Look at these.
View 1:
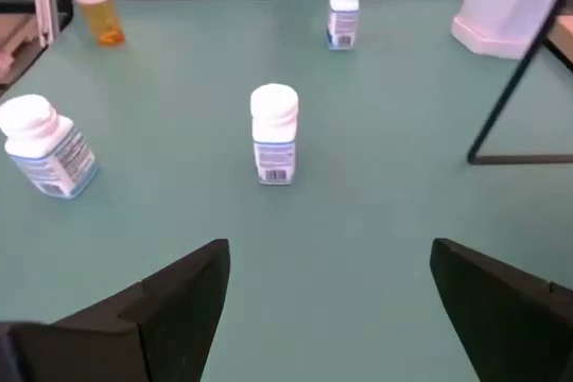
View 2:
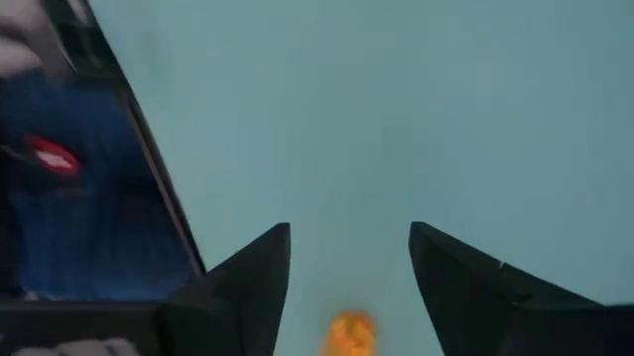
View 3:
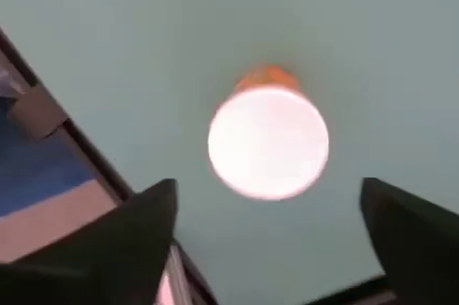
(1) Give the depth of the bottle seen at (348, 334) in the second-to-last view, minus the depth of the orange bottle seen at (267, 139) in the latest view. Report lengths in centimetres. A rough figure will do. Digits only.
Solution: 12
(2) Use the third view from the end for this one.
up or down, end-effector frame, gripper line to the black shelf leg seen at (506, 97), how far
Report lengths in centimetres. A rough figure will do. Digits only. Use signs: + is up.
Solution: 3
